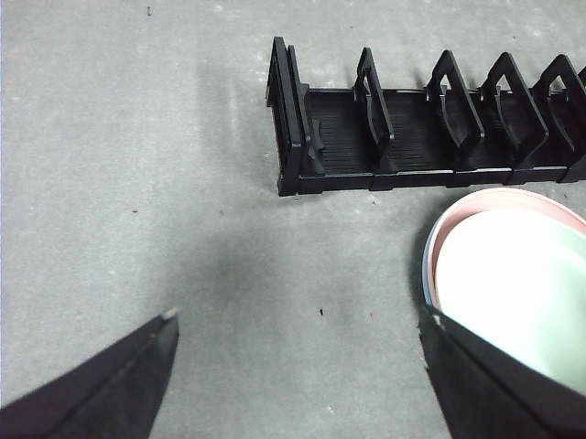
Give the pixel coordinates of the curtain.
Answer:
no curtain visible
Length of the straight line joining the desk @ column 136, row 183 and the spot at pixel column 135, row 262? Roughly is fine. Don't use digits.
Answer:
eight centimetres
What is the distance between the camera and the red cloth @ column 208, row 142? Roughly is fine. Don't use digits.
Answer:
not in this picture
